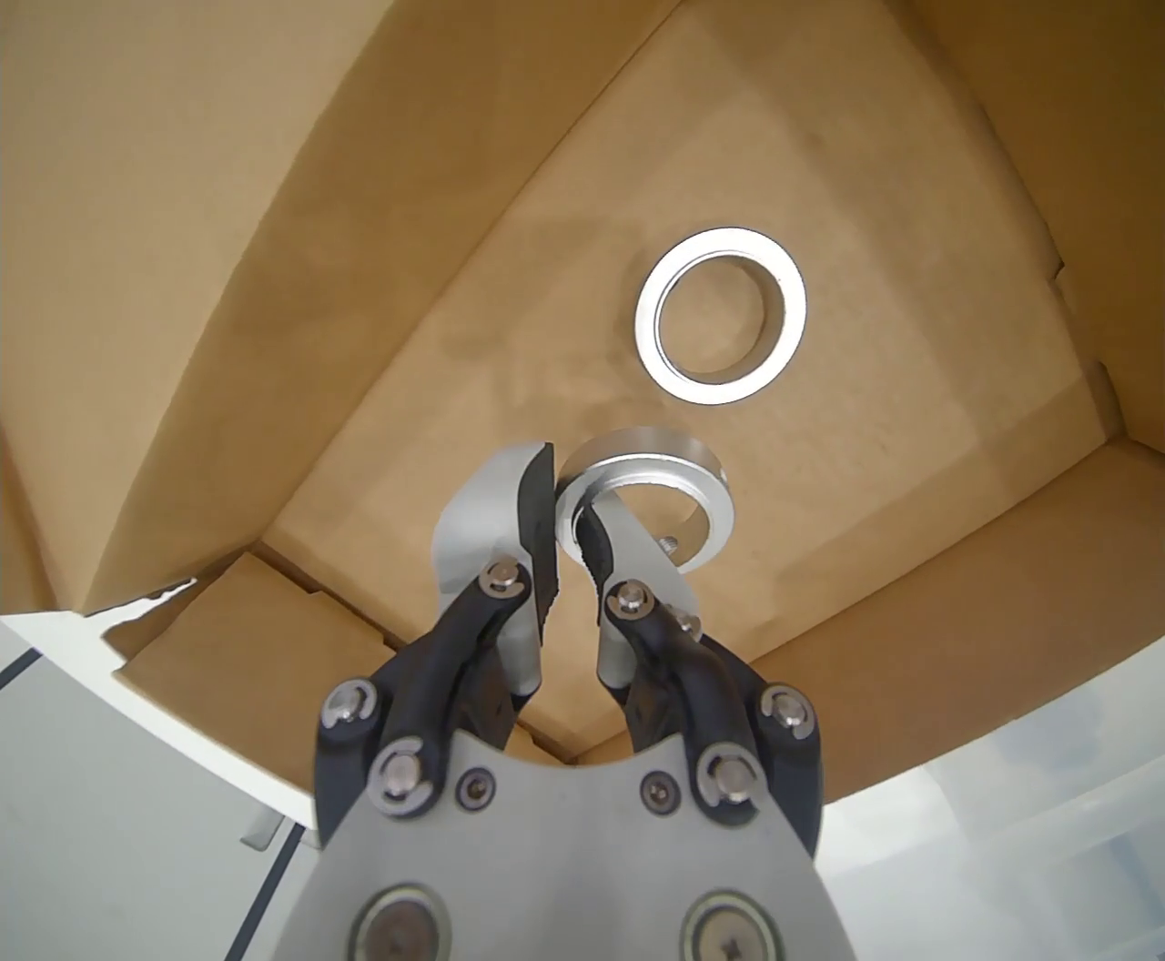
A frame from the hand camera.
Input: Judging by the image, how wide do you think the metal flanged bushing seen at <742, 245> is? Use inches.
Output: 1.9
